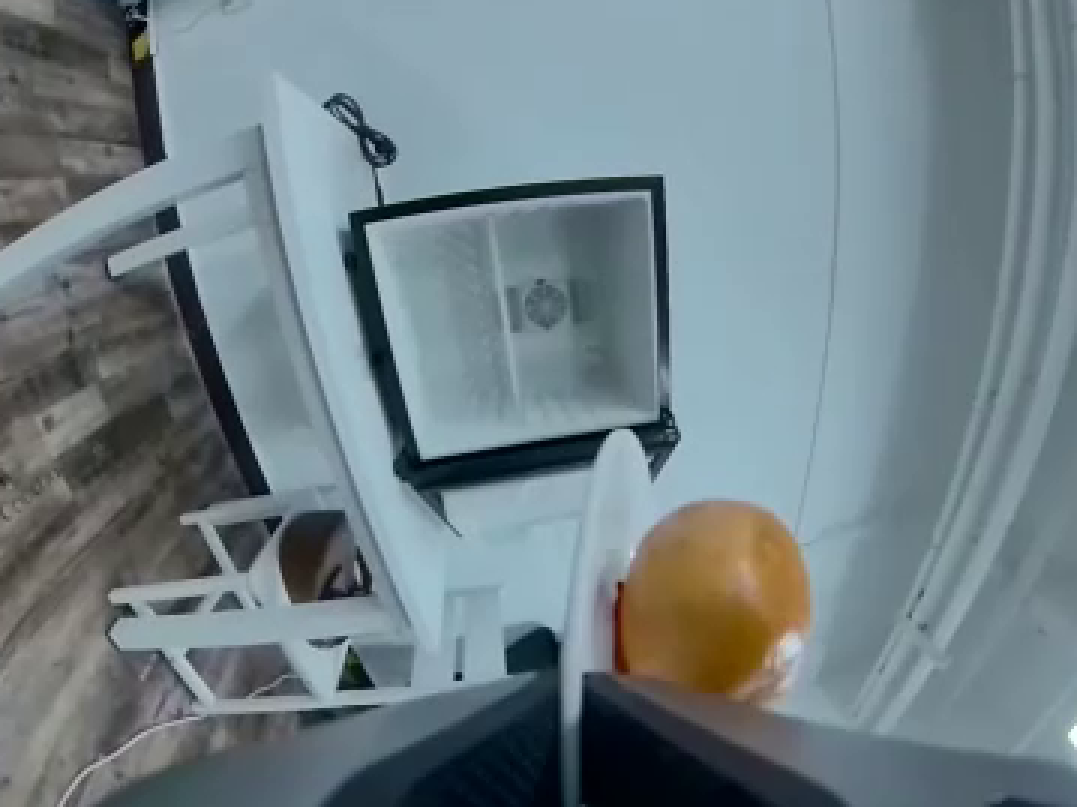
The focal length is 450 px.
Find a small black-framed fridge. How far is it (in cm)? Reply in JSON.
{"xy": [565, 316], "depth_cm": 89.2}
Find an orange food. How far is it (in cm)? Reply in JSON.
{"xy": [733, 643], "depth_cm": 12.7}
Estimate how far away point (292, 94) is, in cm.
41.5
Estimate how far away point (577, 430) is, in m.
0.776
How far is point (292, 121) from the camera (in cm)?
42.2
